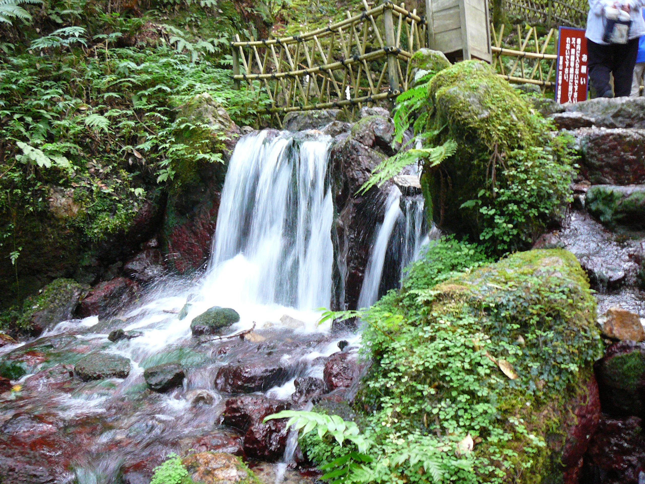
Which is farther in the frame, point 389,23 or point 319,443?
point 389,23

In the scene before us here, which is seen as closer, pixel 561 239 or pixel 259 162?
pixel 561 239

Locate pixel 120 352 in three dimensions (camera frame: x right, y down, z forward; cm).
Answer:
(-278, 152, 611)

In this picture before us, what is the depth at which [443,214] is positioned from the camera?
434 cm

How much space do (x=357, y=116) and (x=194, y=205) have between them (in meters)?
3.82

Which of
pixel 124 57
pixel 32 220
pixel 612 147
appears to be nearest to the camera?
pixel 612 147

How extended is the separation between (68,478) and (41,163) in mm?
5958

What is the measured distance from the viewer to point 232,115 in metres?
10.0

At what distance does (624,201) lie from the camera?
382 cm

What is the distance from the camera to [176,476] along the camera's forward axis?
9.70ft

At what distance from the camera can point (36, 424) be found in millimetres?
4121

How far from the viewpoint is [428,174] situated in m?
4.42

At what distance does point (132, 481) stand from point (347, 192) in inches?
169

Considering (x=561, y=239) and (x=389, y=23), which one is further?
(x=389, y=23)

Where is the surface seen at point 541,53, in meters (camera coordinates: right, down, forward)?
(5.03, -4.33, 10.20)

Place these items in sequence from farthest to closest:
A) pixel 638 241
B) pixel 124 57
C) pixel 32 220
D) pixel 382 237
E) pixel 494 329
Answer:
1. pixel 124 57
2. pixel 32 220
3. pixel 382 237
4. pixel 638 241
5. pixel 494 329

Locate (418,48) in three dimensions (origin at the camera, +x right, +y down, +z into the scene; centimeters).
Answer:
(199, -398, 916)

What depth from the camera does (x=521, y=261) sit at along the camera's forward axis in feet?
10.9

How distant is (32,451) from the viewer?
12.0ft

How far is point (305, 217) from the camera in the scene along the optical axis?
7.66 metres

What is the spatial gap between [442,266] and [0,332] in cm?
709

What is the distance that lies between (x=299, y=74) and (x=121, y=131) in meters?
3.98

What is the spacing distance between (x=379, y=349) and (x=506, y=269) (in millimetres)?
1070
